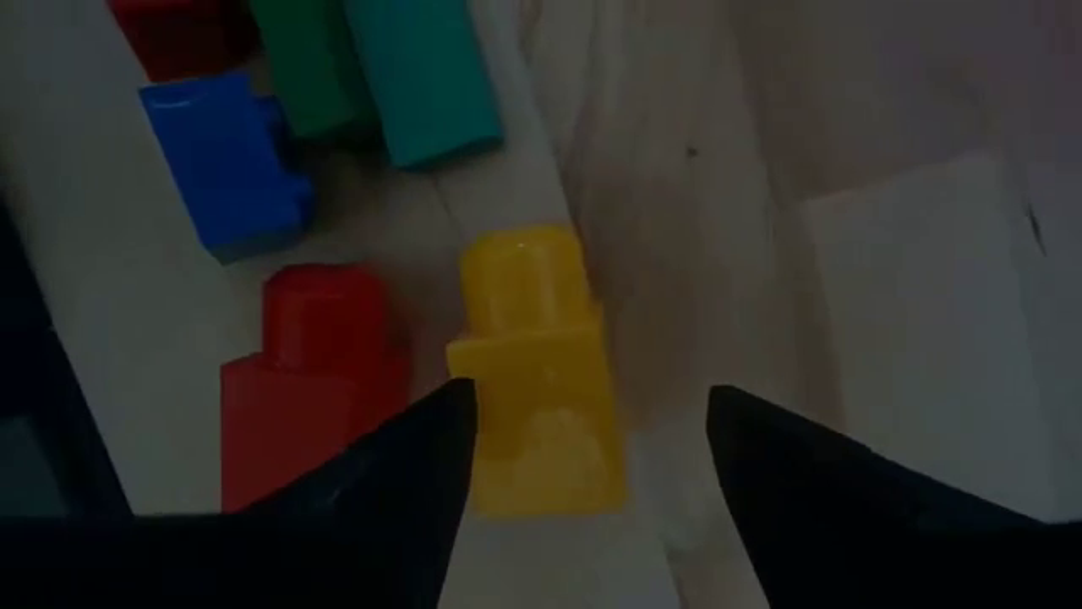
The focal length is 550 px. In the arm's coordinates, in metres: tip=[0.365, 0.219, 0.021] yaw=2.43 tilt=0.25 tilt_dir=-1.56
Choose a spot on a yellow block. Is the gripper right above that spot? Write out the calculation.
Yellow block: pixel (533, 381)
Spot straight below the gripper: (600, 402)
Error right in the image ~ -0.013 m
Error up in the image ~ 0.006 m
Image right, in the arm's axes = (cos(yaw), sin(yaw)) = (cos(2.43), sin(2.43)) = (-0.757, 0.653)
Image up, in the arm's axes = (-sin(yaw), cos(yaw)) = (-0.653, -0.757)
Move = error right * image right + error up * image up = -0.013 * (-0.757, 0.653) + 0.006 * (-0.653, -0.757) = (0.006, -0.013) m
Goal = tip + move = (0.365, 0.219) + (0.006, -0.013) = (0.371, 0.206) m
Length of the move = sqrt(0.006**2 + (-0.013)**2) = 0.014 m
Lined up (within 0.02 m)? 0.014 < 0.02, so yes
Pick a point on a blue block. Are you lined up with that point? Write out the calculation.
Blue block: pixel (220, 161)
Spot straight below the gripper: (600, 402)
Error right in the image ~ -0.073 m
Error up in the image ~ 0.047 m
Image right, in the arm's axes = (cos(yaw), sin(yaw)) = (cos(2.43), sin(2.43)) = (-0.757, 0.653)
Image up, in the arm's axes = (-sin(yaw), cos(yaw)) = (-0.653, -0.757)
Move = error right * image right + error up * image up = -0.073 * (-0.757, 0.653) + 0.047 * (-0.653, -0.757) = (0.025, -0.083) m
Goal = tip + move = (0.365, 0.219) + (0.025, -0.083) = (0.390, 0.136) m
Length of the move = sqrt(0.025**2 + (-0.083)**2) = 0.087 m
Lined up (within 0.02 m)? 0.087 >= 0.02, so no
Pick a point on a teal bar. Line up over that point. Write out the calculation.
Teal bar: pixel (431, 75)
Spot straight below the gripper: (600, 402)
Error right in the image ~ -0.037 m
Error up in the image ~ 0.066 m
Image right, in the arm's axes = (cos(yaw), sin(yaw)) = (cos(2.43), sin(2.43)) = (-0.757, 0.653)
Image up, in the arm's axes = (-sin(yaw), cos(yaw)) = (-0.653, -0.757)
Move = error right * image right + error up * image up = -0.037 * (-0.757, 0.653) + 0.066 * (-0.653, -0.757) = (-0.015, -0.074) m
Goal = tip + move = (0.365, 0.219) + (-0.015, -0.074) = (0.350, 0.145) m
Length of the move = sqrt((-0.015)**2 + (-0.074)**2) = 0.076 m
Lined up before moving (within 0.02 m)? 0.076 >= 0.02, so no
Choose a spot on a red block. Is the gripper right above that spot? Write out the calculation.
Red block: pixel (313, 398)
Spot straight below the gripper: (600, 402)
Error right in the image ~ -0.057 m
Error up in the image ~ 0.001 m
Image right, in the arm's axes = (cos(yaw), sin(yaw)) = (cos(2.43), sin(2.43)) = (-0.757, 0.653)
Image up, in the arm's axes = (-sin(yaw), cos(yaw)) = (-0.653, -0.757)
Move = error right * image right + error up * image up = -0.057 * (-0.757, 0.653) + 0.001 * (-0.653, -0.757) = (0.042, -0.038) m
Goal = tip + move = (0.365, 0.219) + (0.042, -0.038) = (0.407, 0.181) m
Length of the move = sqrt(0.042**2 + (-0.038)**2) = 0.057 m
Lined up (within 0.02 m)? 0.057 >= 0.02, so no
